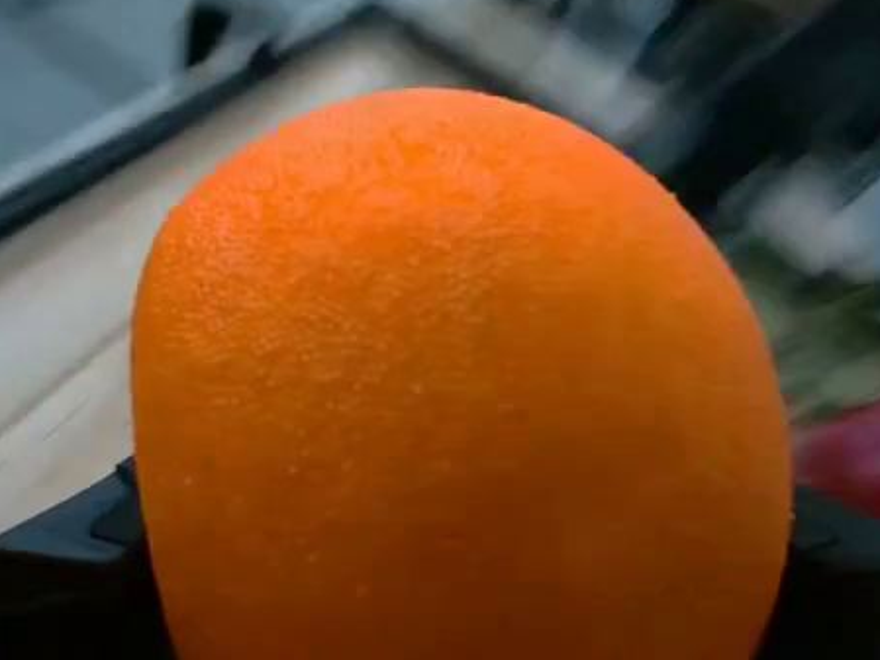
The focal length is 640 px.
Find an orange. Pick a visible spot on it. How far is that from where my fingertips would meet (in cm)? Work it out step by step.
Where the fingertips would meet: pixel (435, 423), depth: about 11.0 cm
Orange: pixel (465, 461), depth: about 5.6 cm
Forward = object depth - fingertip depth = 5.6 - 11.0 = -5.4 cm
Right of the fingertips: about -0.2 cm
Down from the fingertips: about -0.6 cm
Distance = sqrt(forward^2 + right^2 + down^2) = sqrt((-5.4)^2 + (-0.2)^2 + (-0.6)^2) = 5.4 cm
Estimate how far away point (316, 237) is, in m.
0.06
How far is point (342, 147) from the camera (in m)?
0.07
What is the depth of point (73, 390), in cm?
32.9
